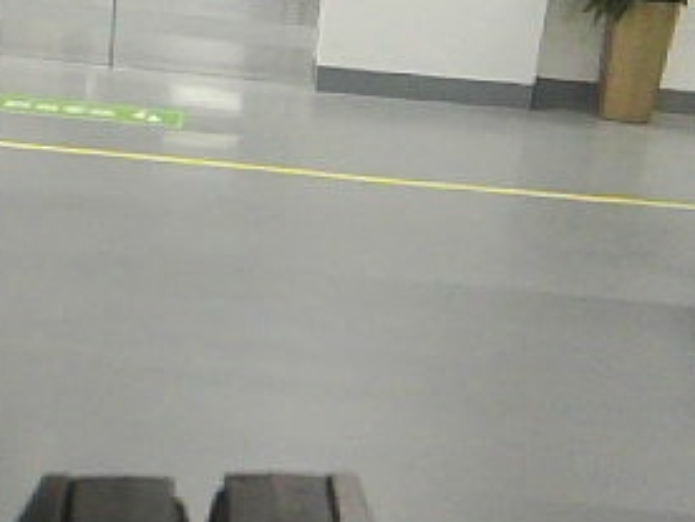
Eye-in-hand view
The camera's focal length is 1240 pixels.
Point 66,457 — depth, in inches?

79.1 in

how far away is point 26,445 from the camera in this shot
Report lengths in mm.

2016 mm

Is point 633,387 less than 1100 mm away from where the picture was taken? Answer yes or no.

no

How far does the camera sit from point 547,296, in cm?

310.2 cm

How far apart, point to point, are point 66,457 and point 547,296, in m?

1.459 m

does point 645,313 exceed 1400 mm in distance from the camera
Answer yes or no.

yes

